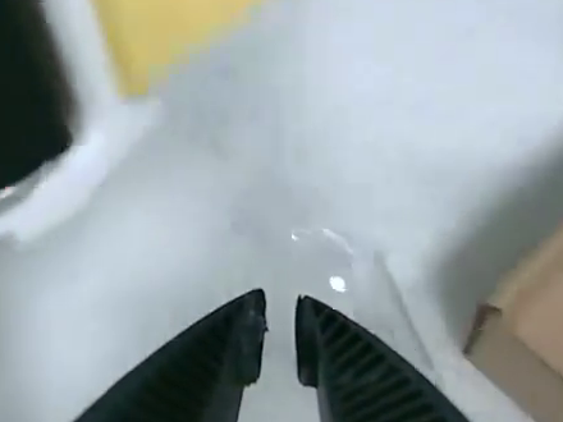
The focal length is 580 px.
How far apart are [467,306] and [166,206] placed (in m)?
0.14

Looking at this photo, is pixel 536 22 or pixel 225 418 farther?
pixel 536 22

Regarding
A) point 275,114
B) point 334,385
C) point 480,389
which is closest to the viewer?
point 334,385

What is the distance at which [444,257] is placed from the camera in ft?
0.76

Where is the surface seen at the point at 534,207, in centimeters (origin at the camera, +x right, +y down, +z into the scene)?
(10.5, -0.1, 23.7)

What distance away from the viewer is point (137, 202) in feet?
0.87

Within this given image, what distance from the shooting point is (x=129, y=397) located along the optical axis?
100mm

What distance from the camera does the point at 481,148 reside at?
10.06 inches

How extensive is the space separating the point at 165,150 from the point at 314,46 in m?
0.10

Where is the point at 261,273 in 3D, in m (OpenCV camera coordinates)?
(-0.008, 0.026, 0.239)

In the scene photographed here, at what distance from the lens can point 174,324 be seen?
23.3cm

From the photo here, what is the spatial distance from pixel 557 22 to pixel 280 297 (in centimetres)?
19.8

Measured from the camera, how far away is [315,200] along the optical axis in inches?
10.00

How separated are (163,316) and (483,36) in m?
0.21

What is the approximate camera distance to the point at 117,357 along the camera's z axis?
229mm

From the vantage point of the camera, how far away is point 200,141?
280 millimetres

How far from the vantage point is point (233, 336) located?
0.12 m

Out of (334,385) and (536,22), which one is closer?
(334,385)

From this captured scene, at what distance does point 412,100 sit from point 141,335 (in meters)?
0.16

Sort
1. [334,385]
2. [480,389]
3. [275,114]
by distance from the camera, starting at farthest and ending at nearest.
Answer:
[275,114], [480,389], [334,385]

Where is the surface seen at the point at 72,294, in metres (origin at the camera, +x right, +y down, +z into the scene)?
(-0.088, 0.035, 0.246)

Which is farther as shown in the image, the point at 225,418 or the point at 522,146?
the point at 522,146

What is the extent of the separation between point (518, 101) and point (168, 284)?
17.9 centimetres
